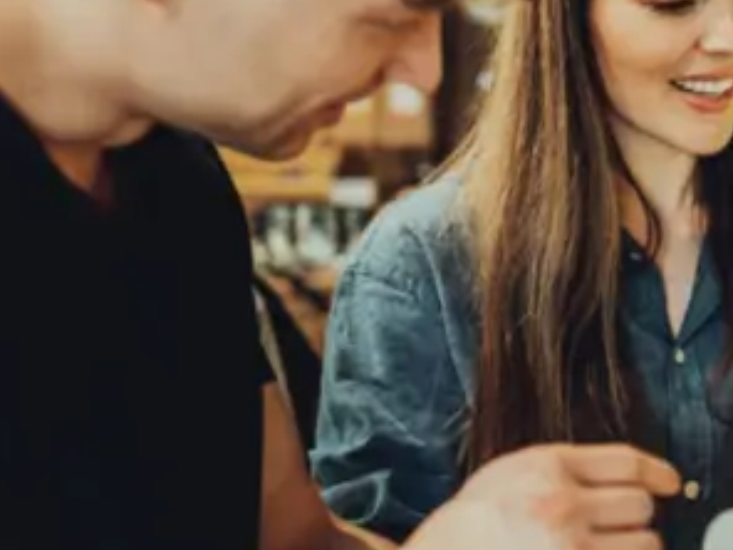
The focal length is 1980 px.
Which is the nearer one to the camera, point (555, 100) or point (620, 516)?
point (620, 516)

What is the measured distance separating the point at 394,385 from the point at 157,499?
628 millimetres

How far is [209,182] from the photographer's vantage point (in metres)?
1.18

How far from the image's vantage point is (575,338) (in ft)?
5.41

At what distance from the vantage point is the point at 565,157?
5.50 feet

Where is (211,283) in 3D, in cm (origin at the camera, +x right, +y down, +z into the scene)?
(-9, 1, 114)

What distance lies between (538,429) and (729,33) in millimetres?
364

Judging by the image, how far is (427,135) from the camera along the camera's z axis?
5.78m

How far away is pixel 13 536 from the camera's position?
928 mm

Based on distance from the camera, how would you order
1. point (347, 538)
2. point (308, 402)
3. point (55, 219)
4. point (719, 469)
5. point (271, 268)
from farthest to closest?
point (271, 268)
point (308, 402)
point (719, 469)
point (347, 538)
point (55, 219)

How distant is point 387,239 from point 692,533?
1.14ft

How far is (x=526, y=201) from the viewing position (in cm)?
168

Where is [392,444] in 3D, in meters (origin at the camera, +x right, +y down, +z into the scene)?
(0.02, 0.14, 1.63)

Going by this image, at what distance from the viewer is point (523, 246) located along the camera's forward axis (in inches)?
65.5

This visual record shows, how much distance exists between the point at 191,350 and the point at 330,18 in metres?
0.23

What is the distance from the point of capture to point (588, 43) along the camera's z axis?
1.70 metres

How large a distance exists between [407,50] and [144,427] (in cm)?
24

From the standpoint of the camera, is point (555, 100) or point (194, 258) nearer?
point (194, 258)

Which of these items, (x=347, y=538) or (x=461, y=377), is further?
(x=461, y=377)

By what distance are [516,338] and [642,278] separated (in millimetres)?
134

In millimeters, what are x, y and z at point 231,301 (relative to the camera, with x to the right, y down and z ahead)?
(-79, 15, 1157)

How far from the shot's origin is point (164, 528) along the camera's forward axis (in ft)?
3.36

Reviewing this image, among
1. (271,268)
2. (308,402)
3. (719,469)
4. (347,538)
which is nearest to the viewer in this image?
(347,538)
